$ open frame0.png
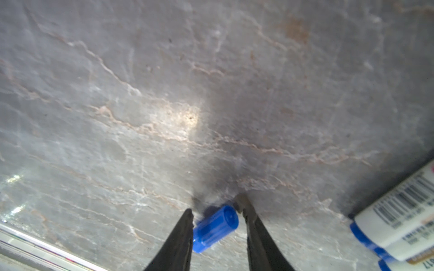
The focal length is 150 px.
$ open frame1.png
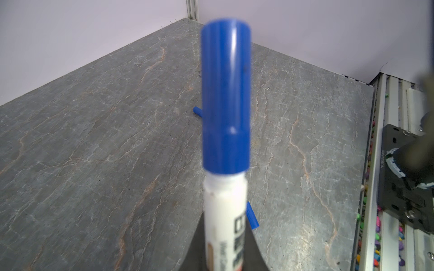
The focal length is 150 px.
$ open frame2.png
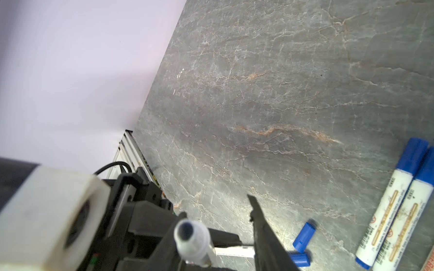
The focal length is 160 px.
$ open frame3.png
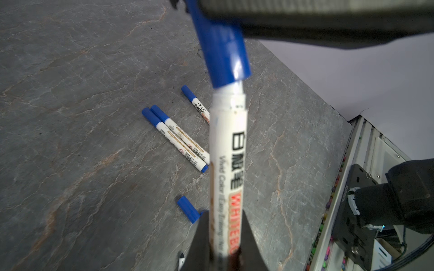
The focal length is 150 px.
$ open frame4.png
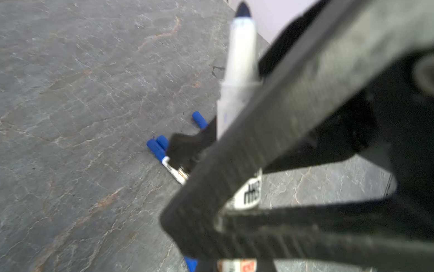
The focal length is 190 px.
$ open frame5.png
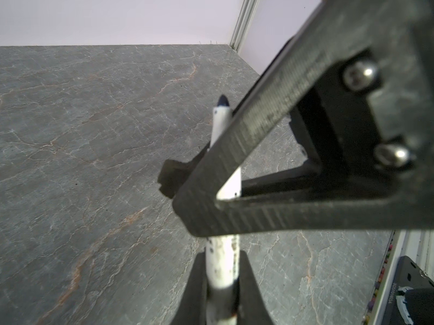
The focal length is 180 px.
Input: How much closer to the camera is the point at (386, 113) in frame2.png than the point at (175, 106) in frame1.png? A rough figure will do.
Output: 170mm
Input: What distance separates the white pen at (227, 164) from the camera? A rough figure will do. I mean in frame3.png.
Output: Approx. 50mm
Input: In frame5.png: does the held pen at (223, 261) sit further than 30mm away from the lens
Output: Yes
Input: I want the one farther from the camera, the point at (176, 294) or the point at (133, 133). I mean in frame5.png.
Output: The point at (133, 133)
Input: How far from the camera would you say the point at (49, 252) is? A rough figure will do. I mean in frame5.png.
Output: Approx. 204mm
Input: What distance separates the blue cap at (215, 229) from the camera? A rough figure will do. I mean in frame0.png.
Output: Approx. 90mm
